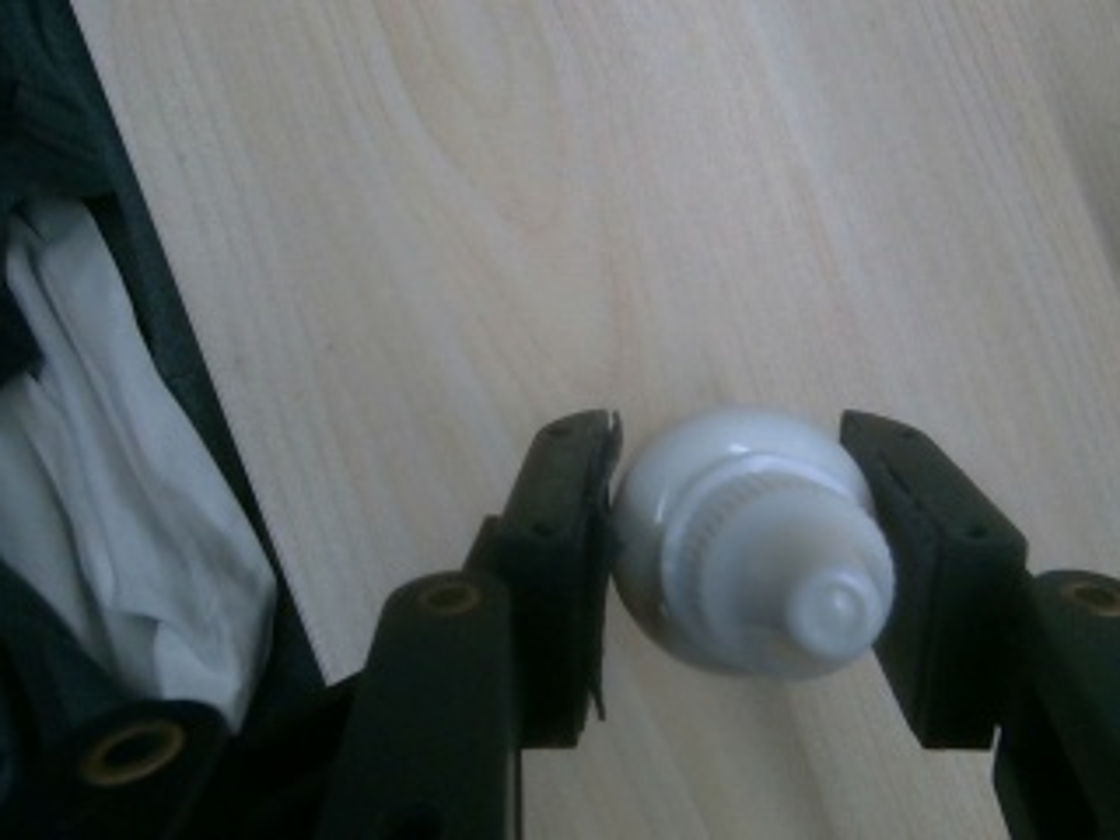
1. From this photo, how wide is the small white ribbed cap? No need to be exact. Don't use digits.
twenty-three millimetres
2. Camera distance of the small white ribbed cap? No need to be exact. Don't use digits.
seventy-three millimetres
